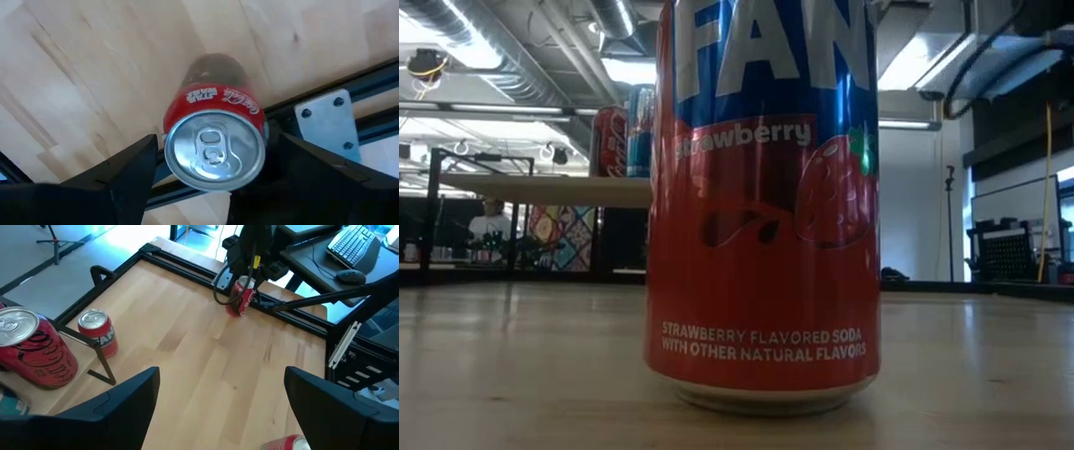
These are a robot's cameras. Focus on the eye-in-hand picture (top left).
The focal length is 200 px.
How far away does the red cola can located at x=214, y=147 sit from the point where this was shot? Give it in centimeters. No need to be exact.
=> 11
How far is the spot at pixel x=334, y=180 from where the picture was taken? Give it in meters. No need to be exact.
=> 0.07
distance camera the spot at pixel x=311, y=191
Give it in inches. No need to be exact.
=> 3
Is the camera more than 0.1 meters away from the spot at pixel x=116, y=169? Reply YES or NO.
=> NO
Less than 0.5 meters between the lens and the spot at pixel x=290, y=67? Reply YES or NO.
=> YES
